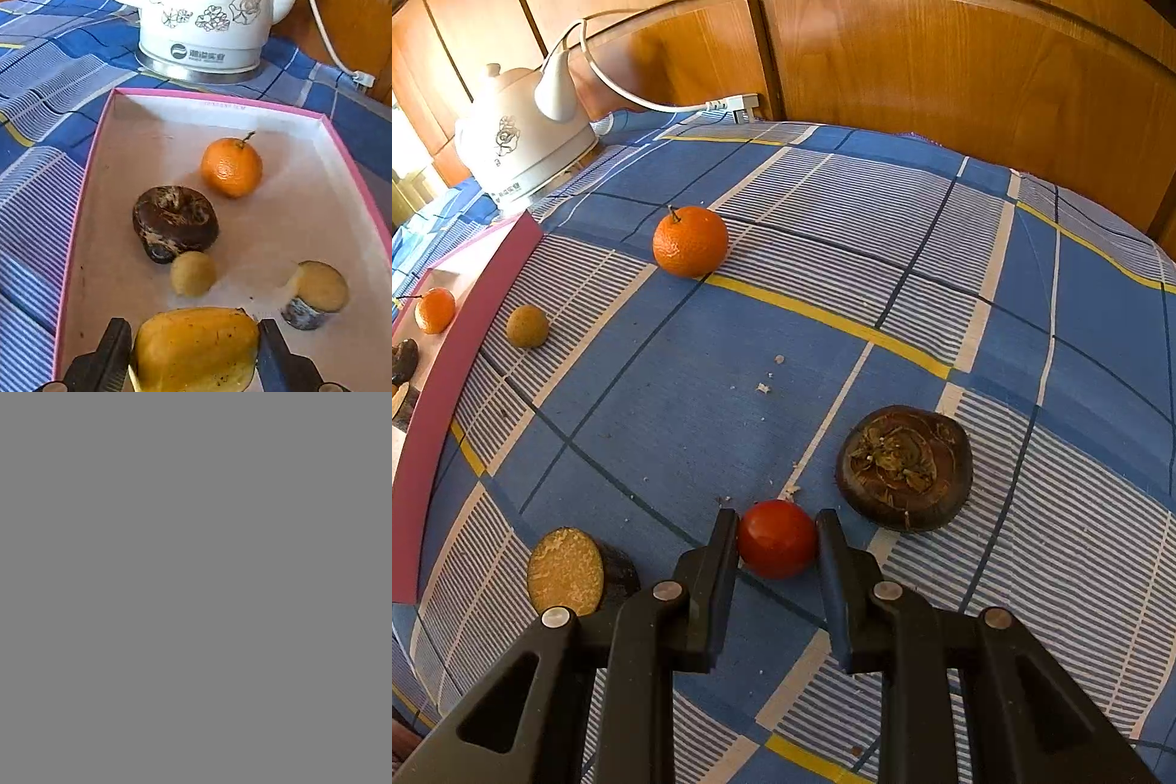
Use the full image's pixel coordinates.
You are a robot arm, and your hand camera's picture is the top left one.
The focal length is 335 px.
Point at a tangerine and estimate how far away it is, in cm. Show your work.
Position in the image: (231, 167)
Edges: (223, 138), (238, 198)
Size in the image = √((238 − 223)² + (198 − 138)²) = 62 px
Physical size ≈ 4.0 cm
Distance = focal length × physical size ÷ size in the image = 335 × 4.0 ÷ 62 = 21.6 cm
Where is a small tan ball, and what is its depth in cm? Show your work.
Position in the image: (193, 273)
Edges: (170, 274), (216, 274)
Size in the image = 216 − 170 = 46 px
Physical size ≈ 2.4 cm
Distance = focal length × physical size ÷ size in the image = 335 × 2.4 ÷ 46 = 17.5 cm
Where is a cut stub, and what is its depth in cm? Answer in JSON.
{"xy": [316, 295], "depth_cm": 16.1}
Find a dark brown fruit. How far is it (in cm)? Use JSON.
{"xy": [175, 222], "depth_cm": 17.7}
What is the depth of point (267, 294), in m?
0.187
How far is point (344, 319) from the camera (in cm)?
18.4
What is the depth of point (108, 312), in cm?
16.6
